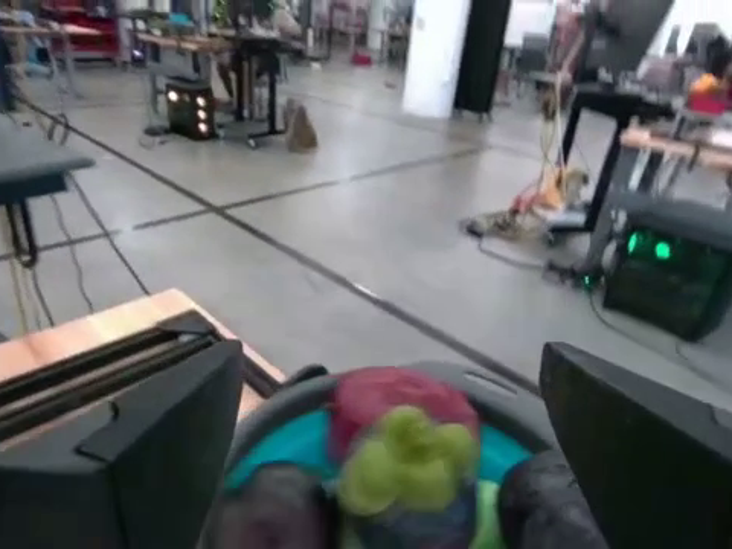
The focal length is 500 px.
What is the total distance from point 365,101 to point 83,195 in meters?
3.807

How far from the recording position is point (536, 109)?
6399 millimetres

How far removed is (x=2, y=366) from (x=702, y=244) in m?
2.761

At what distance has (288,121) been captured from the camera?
15.056 ft

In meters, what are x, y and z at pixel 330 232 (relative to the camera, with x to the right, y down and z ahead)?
(-0.221, -0.254, 3.027)

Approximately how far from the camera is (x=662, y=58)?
8.453 feet

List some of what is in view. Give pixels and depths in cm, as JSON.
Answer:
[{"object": "bowl", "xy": [273, 443], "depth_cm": 26.8}]

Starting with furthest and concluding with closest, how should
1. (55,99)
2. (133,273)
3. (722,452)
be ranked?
(55,99)
(133,273)
(722,452)

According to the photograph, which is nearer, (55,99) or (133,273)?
(133,273)

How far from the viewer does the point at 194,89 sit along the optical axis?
4400 millimetres

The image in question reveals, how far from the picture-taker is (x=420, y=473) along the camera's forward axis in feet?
0.608

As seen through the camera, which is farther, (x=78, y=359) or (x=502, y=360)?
(x=502, y=360)

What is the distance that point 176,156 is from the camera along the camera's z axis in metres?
4.032

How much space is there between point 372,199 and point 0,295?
2339mm

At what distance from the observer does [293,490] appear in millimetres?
200

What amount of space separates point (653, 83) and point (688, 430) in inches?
121.78

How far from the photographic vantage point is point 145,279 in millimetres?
2335

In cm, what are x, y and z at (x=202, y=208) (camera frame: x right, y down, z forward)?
(-105.3, -42.5, 315.2)
